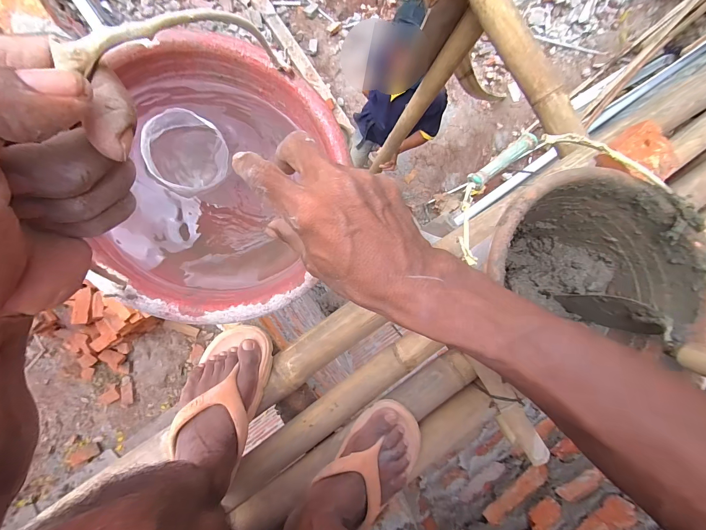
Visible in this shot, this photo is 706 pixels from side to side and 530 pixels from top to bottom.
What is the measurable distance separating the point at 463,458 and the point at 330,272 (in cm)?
73.2

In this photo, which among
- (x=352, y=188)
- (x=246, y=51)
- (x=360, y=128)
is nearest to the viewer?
(x=352, y=188)

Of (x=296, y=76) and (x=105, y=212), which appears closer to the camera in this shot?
(x=105, y=212)

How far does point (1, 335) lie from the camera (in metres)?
0.15

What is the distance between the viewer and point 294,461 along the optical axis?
504 millimetres

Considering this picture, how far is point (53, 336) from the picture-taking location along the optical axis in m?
2.08

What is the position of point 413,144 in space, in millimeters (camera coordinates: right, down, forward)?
(304, -602, 1553)

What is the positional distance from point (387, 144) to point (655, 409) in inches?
50.90

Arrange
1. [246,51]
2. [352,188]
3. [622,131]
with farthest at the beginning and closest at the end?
[622,131] > [246,51] > [352,188]

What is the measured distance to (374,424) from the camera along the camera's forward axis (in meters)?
0.47

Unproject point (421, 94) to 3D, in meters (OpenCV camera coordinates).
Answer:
(0.211, -0.525, 0.956)

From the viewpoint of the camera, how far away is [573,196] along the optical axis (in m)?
0.37

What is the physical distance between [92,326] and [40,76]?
2.44 meters

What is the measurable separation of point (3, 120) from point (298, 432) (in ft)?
1.69

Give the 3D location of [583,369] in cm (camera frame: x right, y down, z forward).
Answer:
(12.5, 5.7, 16.9)

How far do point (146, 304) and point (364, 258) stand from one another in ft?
0.63

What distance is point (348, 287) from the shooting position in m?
0.20

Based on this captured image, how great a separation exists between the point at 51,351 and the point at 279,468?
2.51 meters

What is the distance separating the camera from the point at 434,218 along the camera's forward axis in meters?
2.75

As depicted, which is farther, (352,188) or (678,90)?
(678,90)

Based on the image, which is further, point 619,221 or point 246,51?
point 619,221

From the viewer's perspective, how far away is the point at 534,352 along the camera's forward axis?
17.1cm

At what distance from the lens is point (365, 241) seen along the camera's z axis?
187 millimetres
